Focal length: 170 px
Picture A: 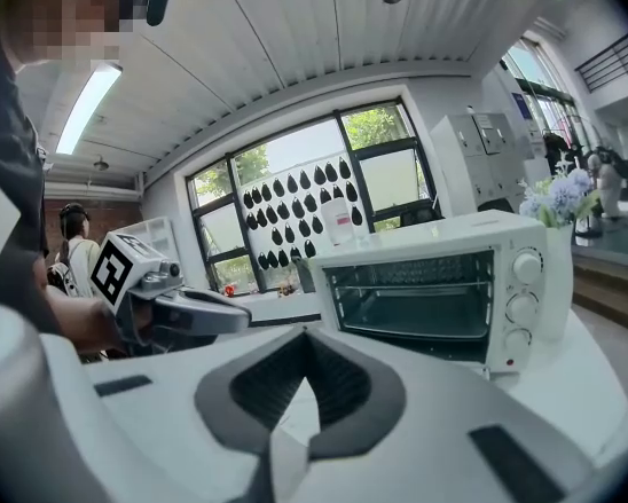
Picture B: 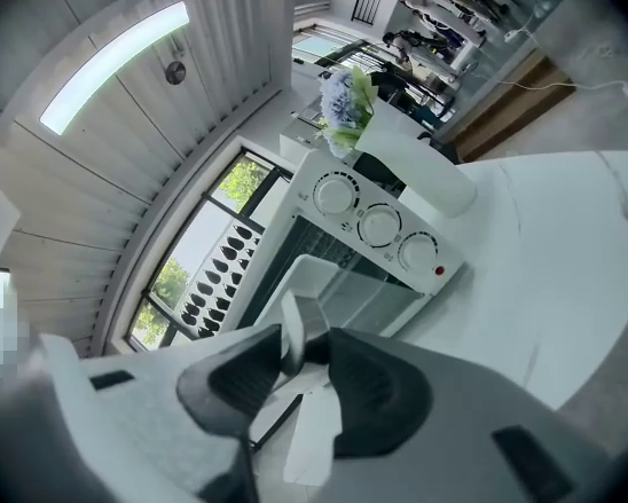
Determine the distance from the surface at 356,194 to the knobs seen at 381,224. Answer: About 4 cm.
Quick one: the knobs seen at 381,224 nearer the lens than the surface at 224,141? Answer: yes
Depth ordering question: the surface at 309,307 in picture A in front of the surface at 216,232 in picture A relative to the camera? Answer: yes
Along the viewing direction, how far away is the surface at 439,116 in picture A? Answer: Maybe 152 cm.
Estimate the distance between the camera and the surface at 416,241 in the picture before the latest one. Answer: Close to 26 cm.
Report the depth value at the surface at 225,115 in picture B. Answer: Its depth is about 191 cm.
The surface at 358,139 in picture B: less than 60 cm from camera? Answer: yes
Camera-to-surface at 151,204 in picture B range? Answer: It's 168 cm away.
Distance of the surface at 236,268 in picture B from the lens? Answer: I'd estimate 219 cm.
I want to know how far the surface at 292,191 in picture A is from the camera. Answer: Close to 230 cm.
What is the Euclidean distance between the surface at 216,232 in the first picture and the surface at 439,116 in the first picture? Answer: 358 cm
